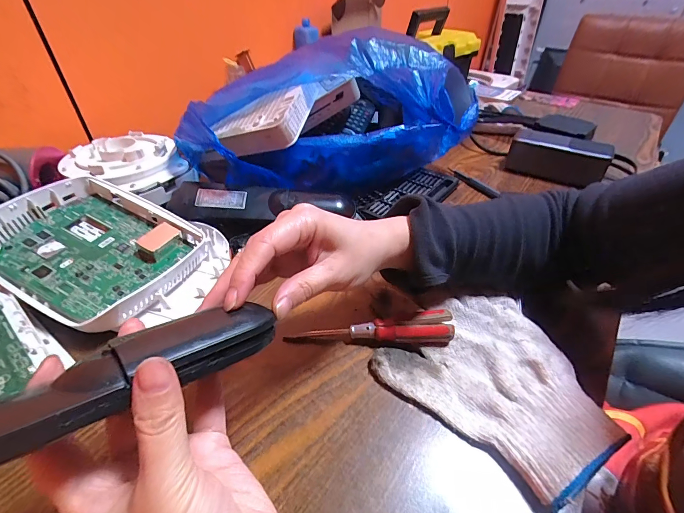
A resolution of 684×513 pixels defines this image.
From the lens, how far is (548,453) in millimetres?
217

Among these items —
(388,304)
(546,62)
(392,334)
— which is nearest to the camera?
(392,334)

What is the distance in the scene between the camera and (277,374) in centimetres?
27.7

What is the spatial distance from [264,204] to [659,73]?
1217mm

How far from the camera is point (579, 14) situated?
119.1 centimetres

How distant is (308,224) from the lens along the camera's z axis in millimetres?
213

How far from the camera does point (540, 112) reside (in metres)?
0.70

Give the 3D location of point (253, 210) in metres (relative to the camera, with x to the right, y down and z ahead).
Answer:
(-0.097, -0.051, 0.383)

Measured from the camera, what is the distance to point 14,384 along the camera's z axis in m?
0.23

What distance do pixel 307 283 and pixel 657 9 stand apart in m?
1.54

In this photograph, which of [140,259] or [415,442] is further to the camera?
[140,259]

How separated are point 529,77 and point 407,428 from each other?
1.52m

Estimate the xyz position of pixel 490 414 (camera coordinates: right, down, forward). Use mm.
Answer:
(103, 110, 242)

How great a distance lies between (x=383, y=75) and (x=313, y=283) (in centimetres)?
34.9

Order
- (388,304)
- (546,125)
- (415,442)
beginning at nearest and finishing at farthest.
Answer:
(415,442), (388,304), (546,125)

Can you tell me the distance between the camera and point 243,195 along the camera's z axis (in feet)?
1.28

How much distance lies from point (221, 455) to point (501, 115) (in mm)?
650

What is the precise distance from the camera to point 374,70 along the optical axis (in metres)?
0.46

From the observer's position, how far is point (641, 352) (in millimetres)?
496

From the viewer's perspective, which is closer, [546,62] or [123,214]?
[123,214]

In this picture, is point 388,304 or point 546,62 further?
point 546,62

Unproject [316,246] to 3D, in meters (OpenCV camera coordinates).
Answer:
(-0.016, -0.006, 0.223)

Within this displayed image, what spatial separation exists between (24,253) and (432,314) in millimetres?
377
